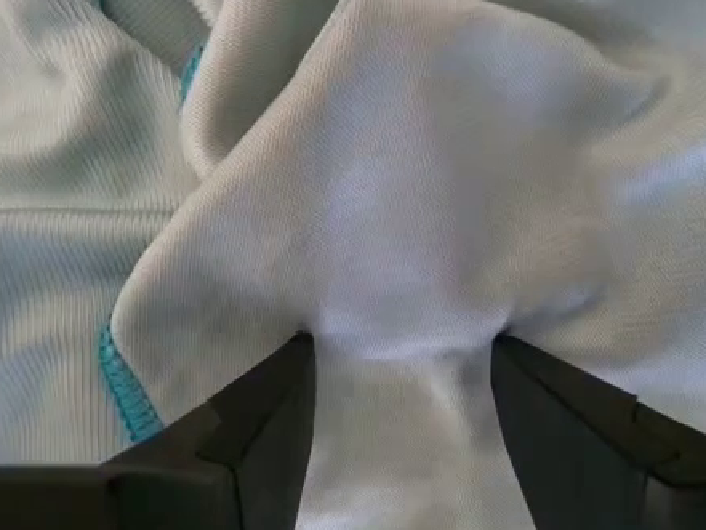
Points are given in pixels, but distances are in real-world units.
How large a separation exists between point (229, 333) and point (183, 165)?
0.119 ft

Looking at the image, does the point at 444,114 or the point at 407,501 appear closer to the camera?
the point at 444,114

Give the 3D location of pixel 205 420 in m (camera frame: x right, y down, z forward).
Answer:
(-0.020, 0.021, 0.069)

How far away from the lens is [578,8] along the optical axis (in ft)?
0.314

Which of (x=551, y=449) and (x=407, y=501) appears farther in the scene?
(x=407, y=501)

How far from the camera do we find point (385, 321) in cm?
10.5

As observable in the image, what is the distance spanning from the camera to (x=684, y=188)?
0.319 ft

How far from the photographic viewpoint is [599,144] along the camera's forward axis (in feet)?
0.329

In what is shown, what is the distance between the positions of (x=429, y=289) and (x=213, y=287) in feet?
0.140

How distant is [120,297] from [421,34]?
0.076 metres

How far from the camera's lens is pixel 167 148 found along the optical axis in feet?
0.356

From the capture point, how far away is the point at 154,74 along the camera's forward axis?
106 mm

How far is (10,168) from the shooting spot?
107 millimetres

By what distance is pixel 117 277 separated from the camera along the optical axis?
110 mm

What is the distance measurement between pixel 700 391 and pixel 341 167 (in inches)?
3.47

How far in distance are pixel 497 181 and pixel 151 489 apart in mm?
82

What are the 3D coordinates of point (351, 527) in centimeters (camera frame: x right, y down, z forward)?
(0.0, 6.0, 11.8)

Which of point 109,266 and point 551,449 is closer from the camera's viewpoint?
point 551,449

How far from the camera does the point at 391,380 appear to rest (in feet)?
0.368

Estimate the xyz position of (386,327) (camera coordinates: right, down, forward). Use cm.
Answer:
(0.7, 1.3, 10.6)

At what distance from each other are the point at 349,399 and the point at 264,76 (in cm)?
6.9
